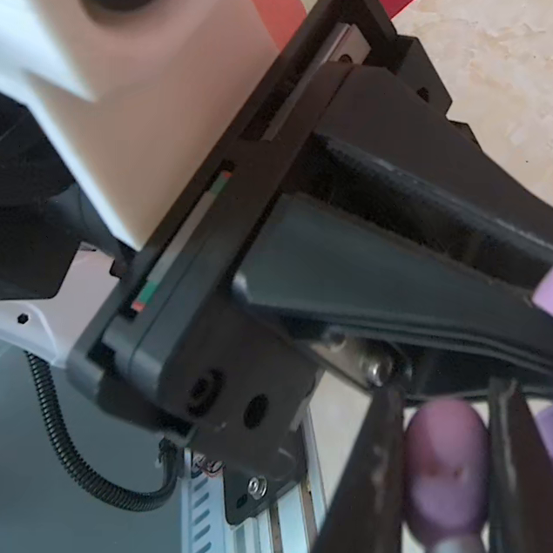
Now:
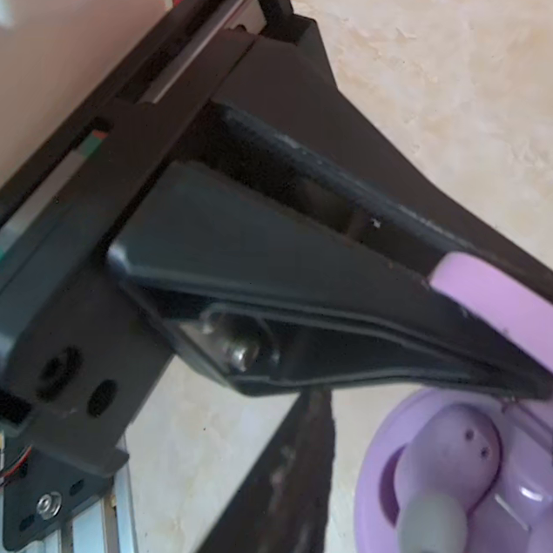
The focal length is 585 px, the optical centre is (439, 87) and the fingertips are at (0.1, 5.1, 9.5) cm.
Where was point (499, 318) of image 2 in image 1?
out of view
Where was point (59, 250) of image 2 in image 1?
[194, 283]
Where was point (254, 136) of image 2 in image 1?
[355, 162]
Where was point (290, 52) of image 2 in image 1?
[385, 77]
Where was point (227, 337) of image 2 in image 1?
[361, 353]
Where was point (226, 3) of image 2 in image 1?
[331, 36]
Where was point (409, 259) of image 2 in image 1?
[517, 273]
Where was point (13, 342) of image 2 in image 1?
[161, 367]
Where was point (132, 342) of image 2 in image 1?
[278, 359]
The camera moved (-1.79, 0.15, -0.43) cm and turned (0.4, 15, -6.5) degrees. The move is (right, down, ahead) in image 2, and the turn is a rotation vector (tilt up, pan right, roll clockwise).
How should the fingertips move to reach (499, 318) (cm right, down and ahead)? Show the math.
In image 1: out of view, so can't triangulate
Depth by eye ≈ 9.2 cm
Right of the camera ≈ 0.9 cm
Down from the camera ≈ 3.4 cm
Offset = (right, down, depth) - fingertips = (0.9, 3.4, 9.2) - (0.1, 5.1, 9.5) = (0.8, -1.7, -0.3) cm
If I closed now, would that point be between the fingertips? maybe
